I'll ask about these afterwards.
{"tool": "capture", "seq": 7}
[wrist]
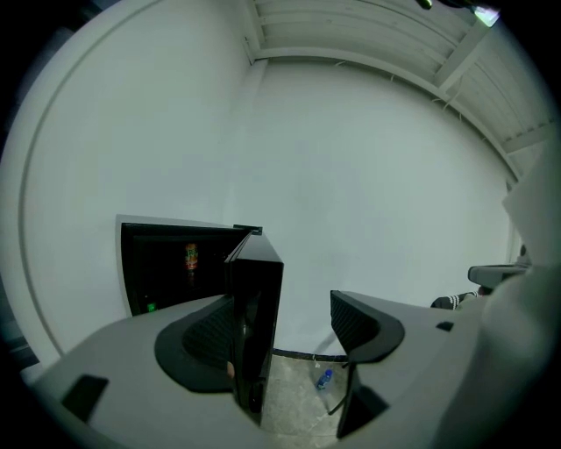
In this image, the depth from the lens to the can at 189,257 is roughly 0.403 metres.
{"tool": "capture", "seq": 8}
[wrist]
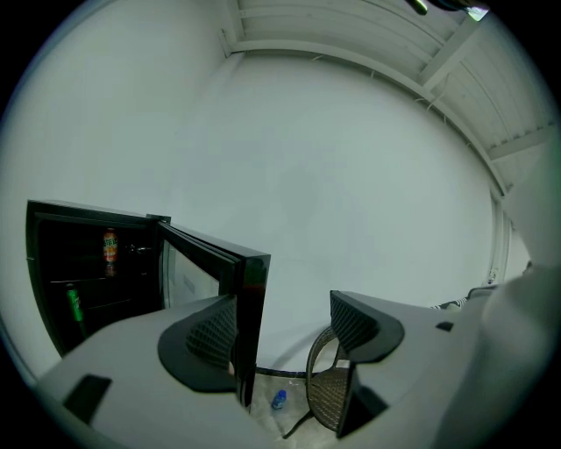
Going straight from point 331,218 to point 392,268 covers 0.519 metres.
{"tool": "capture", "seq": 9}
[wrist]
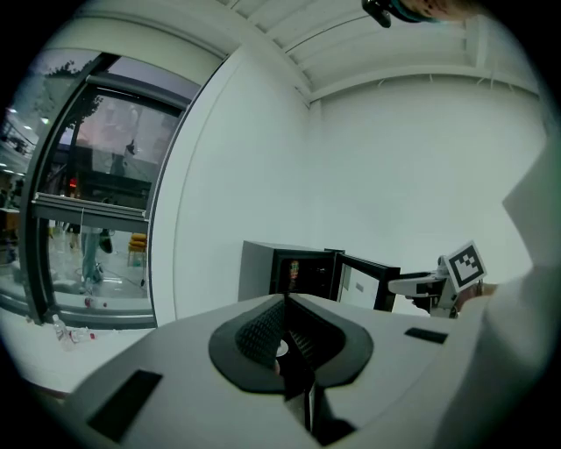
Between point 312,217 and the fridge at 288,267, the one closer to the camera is the fridge at 288,267.
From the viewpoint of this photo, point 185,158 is 0.484 metres away.
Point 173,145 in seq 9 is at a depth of 0.463 metres.
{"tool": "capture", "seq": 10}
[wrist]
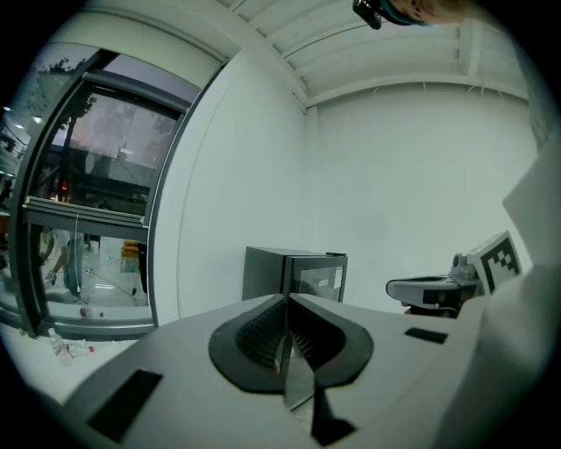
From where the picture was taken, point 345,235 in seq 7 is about 0.761 metres away.
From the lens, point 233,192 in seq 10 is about 0.678 metres away.
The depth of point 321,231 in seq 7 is 0.780 metres.
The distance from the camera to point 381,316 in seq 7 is 0.044 metres.
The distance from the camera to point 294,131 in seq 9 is 1.063 metres.
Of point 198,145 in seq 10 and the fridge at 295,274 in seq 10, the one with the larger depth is point 198,145 in seq 10.
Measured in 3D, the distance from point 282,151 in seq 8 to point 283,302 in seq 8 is 0.835 metres.
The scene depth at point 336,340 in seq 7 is 0.752 metres.
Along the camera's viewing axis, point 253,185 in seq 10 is 0.779 metres out.
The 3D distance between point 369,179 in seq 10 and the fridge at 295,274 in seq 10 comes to 0.966 metres.
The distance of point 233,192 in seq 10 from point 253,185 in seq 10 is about 0.149 metres.
